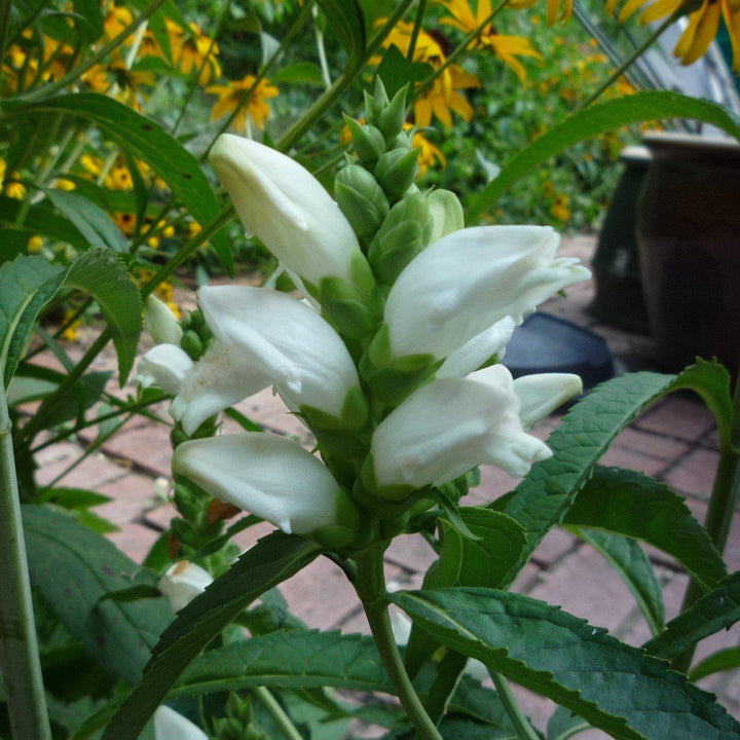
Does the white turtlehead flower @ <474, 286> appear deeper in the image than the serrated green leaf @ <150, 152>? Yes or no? no
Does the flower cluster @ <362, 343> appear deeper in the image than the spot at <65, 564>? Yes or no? no
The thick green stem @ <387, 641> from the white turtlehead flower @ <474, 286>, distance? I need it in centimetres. Estimated: 7.1 cm.
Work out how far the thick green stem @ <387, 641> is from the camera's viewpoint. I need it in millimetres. 250 mm, roughly.
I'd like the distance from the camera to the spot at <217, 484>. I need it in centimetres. Depth: 23.4 cm.
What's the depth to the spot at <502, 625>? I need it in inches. Its depth is about 9.5 in.
